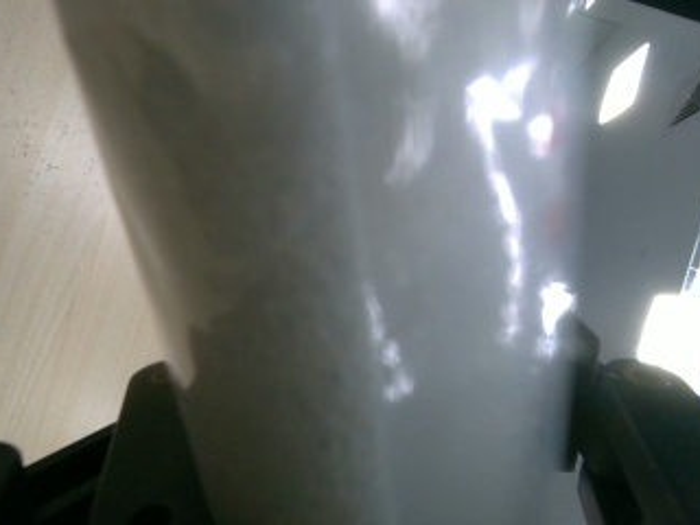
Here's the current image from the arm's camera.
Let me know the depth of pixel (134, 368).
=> 40.1 centimetres
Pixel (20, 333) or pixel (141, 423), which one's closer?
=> pixel (141, 423)
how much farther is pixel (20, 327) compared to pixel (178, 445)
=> 17.6 centimetres
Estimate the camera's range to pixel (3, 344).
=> 22.7 centimetres
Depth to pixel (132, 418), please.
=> 6.4 centimetres
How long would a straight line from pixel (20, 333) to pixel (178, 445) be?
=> 23.2 centimetres
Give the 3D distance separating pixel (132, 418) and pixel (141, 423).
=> 0.2 centimetres
